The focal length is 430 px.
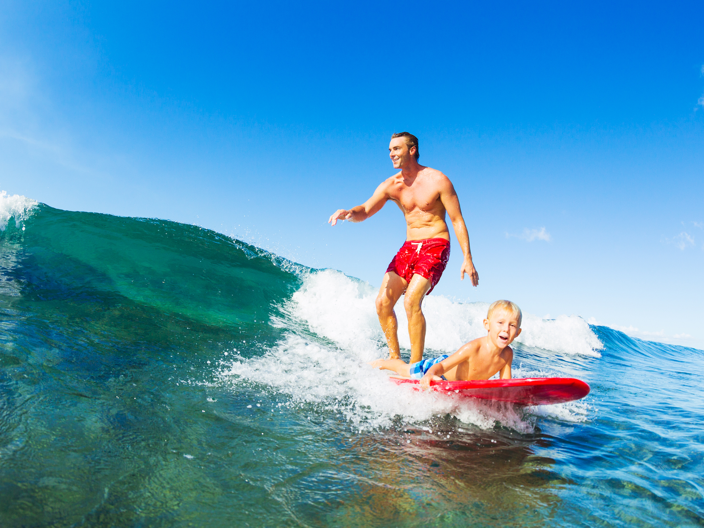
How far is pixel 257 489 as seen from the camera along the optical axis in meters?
2.11

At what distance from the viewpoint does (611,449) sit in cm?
329

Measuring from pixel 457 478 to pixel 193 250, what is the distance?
909 centimetres

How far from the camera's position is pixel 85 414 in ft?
8.81

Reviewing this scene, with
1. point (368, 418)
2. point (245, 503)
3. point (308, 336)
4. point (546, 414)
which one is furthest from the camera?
point (308, 336)

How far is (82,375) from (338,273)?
24.2 feet

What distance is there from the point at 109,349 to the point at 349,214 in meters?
2.78

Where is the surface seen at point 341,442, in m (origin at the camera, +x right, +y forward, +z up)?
(-0.07, 2.87, -1.18)

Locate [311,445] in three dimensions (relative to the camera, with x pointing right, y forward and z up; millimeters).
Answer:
(-258, 2732, -1147)

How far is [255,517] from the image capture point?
1.88 m

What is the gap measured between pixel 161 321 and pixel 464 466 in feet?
14.8

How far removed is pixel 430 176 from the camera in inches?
183

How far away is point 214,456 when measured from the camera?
242 cm

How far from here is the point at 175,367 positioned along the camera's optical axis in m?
4.06

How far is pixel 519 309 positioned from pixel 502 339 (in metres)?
0.29

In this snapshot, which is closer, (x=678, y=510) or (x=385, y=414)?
(x=678, y=510)

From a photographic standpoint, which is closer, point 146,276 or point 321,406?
point 321,406

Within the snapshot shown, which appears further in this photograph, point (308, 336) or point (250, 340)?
point (308, 336)

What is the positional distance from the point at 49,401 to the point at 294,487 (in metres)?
1.78

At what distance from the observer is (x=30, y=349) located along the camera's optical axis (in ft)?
11.8

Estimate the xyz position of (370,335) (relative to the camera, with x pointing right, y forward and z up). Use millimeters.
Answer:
(344, 8205, -1356)

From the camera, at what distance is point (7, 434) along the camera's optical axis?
2293 millimetres

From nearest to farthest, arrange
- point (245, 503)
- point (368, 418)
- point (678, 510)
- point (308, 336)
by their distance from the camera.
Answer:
point (245, 503) < point (678, 510) < point (368, 418) < point (308, 336)
